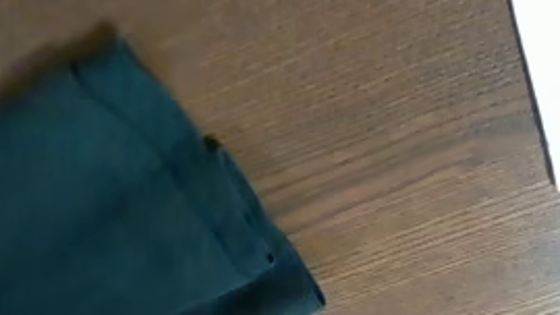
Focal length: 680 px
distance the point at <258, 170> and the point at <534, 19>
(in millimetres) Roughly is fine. 127
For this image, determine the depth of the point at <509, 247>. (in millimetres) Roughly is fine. 282
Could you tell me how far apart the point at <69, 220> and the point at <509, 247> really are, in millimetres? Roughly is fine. 198
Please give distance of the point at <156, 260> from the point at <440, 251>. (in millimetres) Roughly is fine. 129
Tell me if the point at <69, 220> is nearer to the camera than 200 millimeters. No
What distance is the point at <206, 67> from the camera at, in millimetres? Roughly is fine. 290
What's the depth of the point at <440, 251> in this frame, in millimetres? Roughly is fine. 288
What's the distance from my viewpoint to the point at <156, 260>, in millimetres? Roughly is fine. 310
